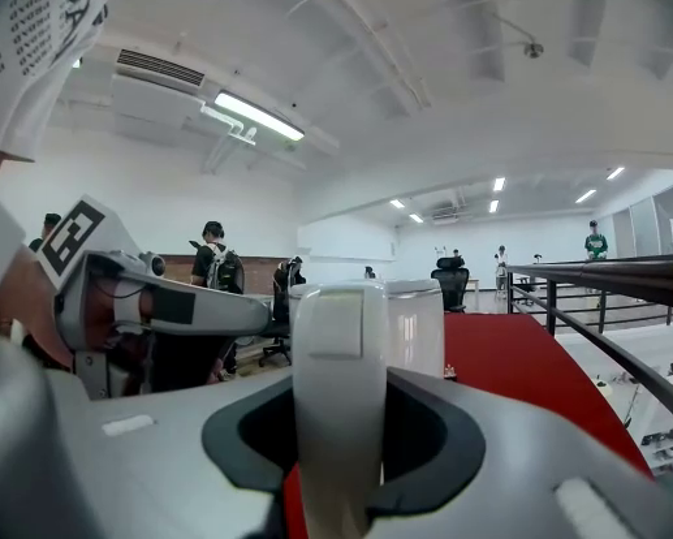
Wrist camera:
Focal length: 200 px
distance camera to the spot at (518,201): 3.84 m
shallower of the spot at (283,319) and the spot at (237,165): the spot at (283,319)
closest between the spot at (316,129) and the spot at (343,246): the spot at (316,129)
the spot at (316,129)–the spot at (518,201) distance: 5.26 m
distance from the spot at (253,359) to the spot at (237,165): 3.04 m
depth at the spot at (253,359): 2.21 m
